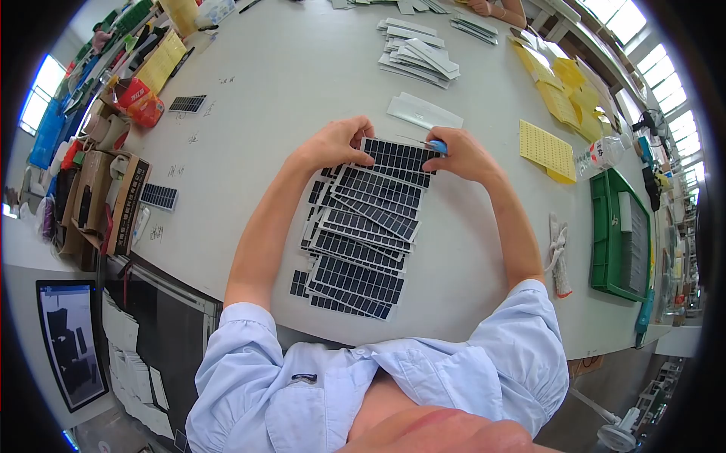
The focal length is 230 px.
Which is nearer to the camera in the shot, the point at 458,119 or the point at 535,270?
the point at 535,270

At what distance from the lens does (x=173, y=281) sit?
34.8 cm

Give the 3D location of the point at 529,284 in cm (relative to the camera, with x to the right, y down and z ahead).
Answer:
(25.4, 7.7, 27.2)

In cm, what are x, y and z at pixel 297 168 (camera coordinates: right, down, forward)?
(-7.9, -8.3, 28.4)

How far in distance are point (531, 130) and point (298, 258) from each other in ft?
1.90

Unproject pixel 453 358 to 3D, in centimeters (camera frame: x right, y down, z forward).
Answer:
(8.9, 11.8, 18.2)

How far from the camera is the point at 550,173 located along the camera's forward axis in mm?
381

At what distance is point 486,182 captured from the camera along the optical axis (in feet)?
0.96

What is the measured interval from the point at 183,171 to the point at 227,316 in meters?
0.33

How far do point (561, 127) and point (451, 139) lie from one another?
1.529ft

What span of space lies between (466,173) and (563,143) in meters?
0.38

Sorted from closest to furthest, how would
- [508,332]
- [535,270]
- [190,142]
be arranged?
[508,332], [535,270], [190,142]

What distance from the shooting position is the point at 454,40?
40.5 centimetres

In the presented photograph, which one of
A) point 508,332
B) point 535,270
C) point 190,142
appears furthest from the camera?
point 190,142

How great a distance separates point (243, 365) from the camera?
171 mm

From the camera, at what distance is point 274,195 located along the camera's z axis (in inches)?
11.26

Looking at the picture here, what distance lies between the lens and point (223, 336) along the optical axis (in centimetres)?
18.9

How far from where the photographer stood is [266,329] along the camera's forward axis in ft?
0.78

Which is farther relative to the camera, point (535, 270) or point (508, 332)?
point (535, 270)

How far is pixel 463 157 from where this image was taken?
0.30 m

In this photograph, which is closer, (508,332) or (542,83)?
(508,332)

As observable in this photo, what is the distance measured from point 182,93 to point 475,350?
0.75m

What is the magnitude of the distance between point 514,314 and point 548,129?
500 mm
